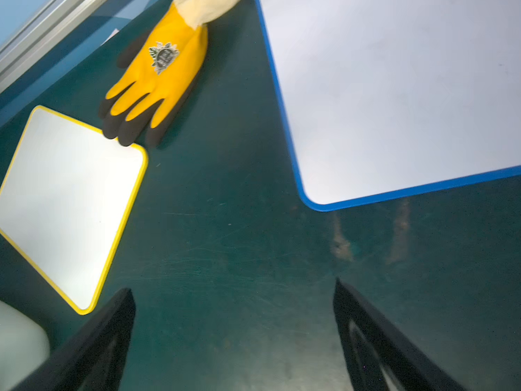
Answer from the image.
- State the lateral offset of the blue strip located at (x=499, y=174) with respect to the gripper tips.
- right 20.4 cm
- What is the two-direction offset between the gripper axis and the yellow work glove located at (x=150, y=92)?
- left 10.1 cm and up 3.7 cm
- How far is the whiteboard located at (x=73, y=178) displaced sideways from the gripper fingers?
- left 23.8 cm
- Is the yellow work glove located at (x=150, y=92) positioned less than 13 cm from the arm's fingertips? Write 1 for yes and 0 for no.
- 0
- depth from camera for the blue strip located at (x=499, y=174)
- 17.7 cm
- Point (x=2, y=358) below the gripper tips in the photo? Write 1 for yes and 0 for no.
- 1
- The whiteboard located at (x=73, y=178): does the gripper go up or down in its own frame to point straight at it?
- down
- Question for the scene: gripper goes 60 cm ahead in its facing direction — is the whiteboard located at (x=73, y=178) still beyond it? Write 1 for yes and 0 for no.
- 0
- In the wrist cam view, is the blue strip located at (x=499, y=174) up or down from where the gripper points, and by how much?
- up 0.6 cm
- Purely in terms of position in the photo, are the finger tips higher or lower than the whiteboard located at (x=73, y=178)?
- lower
